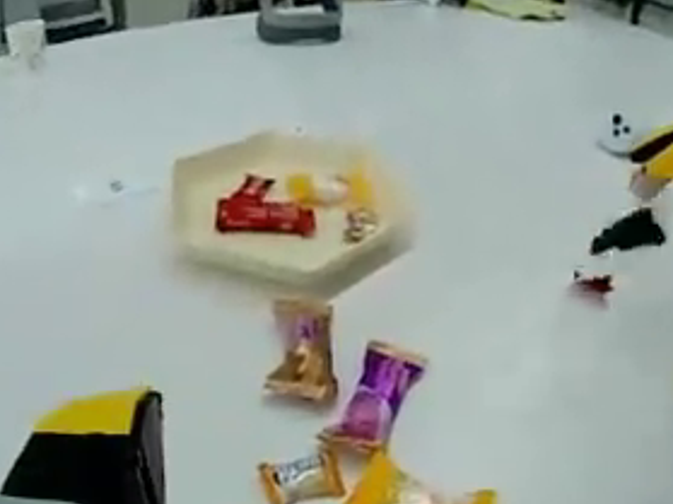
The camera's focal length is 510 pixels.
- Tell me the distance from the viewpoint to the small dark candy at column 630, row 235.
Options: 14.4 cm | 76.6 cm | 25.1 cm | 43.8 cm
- 43.8 cm
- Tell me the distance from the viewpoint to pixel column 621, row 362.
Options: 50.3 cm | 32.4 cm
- 32.4 cm
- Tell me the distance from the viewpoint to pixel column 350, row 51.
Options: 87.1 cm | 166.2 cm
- 87.1 cm
